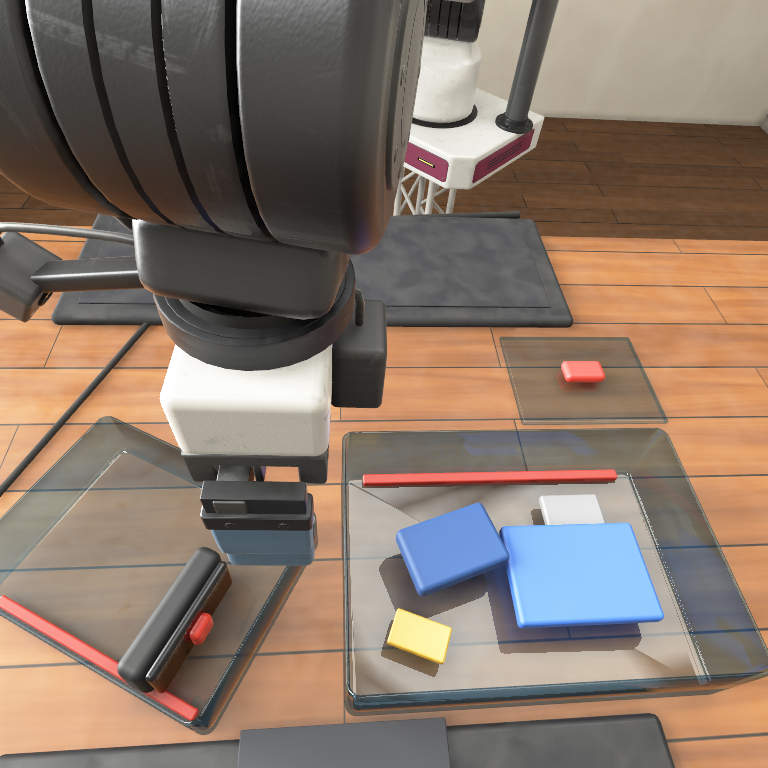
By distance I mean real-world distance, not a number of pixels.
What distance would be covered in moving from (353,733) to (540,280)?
1.974ft

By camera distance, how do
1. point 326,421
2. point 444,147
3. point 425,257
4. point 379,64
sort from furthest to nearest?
point 444,147
point 425,257
point 326,421
point 379,64

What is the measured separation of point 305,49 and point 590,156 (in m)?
2.934

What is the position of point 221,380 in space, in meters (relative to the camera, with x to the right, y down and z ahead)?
(-0.053, -0.001, 0.173)

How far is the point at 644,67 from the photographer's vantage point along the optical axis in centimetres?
270.0

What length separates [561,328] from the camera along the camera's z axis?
0.733 m

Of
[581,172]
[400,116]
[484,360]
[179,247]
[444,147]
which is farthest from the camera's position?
[581,172]

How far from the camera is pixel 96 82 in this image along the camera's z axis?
10.0 centimetres

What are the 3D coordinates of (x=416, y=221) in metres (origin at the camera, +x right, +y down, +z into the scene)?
(0.051, -0.255, 0.843)

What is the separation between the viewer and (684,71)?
272.7cm

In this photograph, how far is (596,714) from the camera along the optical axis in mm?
446

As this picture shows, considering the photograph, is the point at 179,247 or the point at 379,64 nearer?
the point at 379,64

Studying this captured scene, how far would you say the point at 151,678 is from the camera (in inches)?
15.48

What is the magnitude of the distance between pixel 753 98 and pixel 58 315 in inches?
138.99

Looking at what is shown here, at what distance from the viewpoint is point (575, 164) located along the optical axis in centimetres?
257.1

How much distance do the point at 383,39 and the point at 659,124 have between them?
3.454 m

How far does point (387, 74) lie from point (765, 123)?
377.9cm

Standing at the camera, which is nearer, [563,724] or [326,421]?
[326,421]

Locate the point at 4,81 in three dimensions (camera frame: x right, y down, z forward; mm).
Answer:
(-72, -58, 102)

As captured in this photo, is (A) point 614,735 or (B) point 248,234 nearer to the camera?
(B) point 248,234

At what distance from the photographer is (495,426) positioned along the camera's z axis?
24.53 inches

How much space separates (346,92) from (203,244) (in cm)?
8.0

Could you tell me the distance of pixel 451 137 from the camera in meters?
1.213
